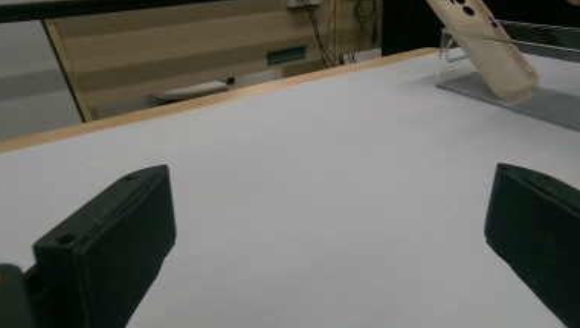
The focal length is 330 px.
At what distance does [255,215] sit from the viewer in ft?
0.772

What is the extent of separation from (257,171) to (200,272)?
0.109 m

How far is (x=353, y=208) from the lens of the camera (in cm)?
23.6

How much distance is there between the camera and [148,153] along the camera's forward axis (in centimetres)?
32.5

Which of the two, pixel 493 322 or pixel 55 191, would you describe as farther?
pixel 55 191

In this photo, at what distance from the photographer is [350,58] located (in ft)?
5.718

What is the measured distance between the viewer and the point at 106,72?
1.272 m

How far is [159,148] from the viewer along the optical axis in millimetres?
332

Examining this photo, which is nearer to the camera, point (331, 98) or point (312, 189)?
point (312, 189)

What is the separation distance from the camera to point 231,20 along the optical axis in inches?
54.89

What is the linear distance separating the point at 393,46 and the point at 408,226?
148.6 centimetres

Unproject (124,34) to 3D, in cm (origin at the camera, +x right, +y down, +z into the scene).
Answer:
(-62.4, -48.9, 123.8)

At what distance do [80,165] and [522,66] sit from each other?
1.594 ft

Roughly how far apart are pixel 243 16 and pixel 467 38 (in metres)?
1.205

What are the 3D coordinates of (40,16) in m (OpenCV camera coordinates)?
(-0.643, -0.382, 0.846)

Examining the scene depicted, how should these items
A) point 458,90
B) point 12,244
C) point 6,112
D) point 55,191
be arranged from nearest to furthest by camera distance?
point 12,244 → point 55,191 → point 458,90 → point 6,112

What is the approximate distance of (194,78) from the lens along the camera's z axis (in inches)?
56.73

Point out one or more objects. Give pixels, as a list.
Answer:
- clear plastic tray [550, 104]
